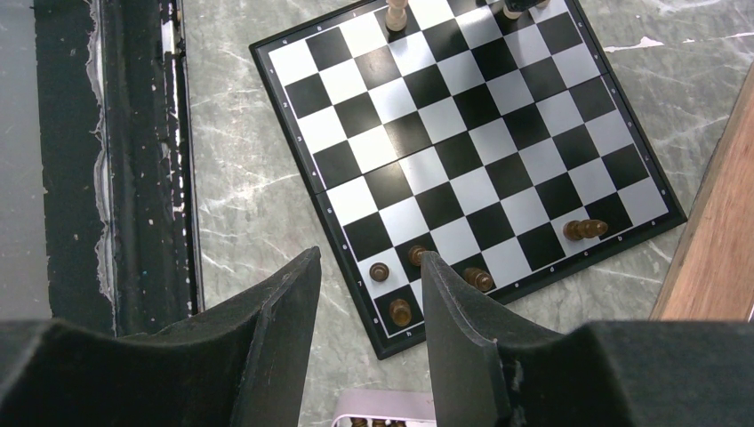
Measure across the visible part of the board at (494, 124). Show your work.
Real size ≈ 27.9 cm
Opposite edges: (313, 203), (613, 74)
Size in the image = √((613 - 313)² + (203 - 74)²) = 327 px
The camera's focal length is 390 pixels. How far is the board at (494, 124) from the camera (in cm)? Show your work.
Distance from the camera = focal length · real size / size in the image = 390 · 27.9 / 327 = 33.3 cm
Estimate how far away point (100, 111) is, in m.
0.33
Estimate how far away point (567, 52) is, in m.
0.33
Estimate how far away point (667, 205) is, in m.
0.32
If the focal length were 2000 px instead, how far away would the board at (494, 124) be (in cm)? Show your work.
Distance from the camera = focal length · real size / size in the image = 2000 · 27.9 / 327 = 170.6 cm
